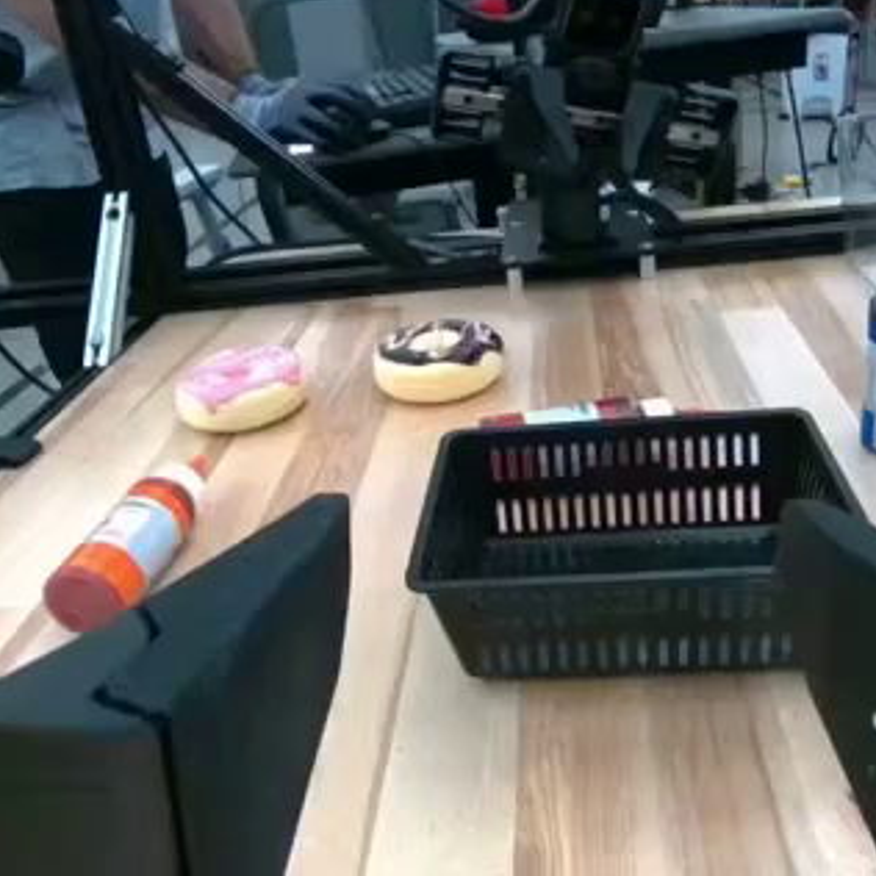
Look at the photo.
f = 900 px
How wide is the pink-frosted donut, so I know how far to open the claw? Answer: about 7.6 cm
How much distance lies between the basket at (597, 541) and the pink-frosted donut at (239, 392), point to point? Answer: about 25.4 cm
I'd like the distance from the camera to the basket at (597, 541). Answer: about 39.4 cm
